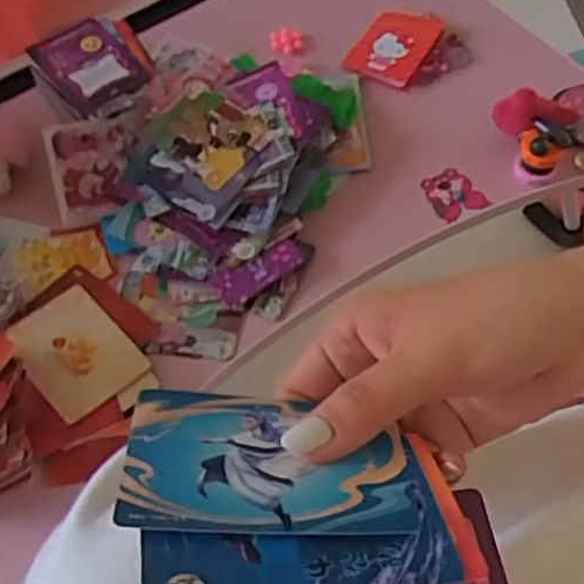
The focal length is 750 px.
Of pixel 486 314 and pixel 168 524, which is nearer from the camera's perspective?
pixel 168 524

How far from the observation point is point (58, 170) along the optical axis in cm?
54.3

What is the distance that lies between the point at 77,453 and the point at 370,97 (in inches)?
13.52

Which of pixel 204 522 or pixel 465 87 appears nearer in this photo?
pixel 204 522

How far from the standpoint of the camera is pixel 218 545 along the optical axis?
0.201m

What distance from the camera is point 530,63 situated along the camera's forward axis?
0.597 m

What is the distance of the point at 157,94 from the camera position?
1.870ft

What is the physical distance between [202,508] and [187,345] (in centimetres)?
28.7

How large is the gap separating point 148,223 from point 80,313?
0.256 feet

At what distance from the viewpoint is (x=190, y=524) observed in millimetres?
201

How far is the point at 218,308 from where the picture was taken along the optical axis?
500 mm

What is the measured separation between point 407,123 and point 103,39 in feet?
0.805

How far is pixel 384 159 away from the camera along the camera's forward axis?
559mm

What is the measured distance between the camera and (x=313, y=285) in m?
0.505

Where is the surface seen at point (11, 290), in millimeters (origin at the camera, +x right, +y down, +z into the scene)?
(-188, 0, 512)

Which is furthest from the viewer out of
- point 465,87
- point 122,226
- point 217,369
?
point 465,87

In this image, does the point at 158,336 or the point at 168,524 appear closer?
the point at 168,524

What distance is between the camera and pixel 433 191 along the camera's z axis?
541 millimetres

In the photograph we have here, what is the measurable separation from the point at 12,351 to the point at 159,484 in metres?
0.240

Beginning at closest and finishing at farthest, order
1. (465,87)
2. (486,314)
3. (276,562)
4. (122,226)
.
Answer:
(276,562) < (486,314) < (122,226) < (465,87)

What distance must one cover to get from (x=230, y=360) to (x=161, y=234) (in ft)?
0.355

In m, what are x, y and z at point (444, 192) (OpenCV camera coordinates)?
(0.110, -0.071, 0.539)

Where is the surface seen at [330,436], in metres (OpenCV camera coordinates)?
(0.012, 0.044, 0.226)
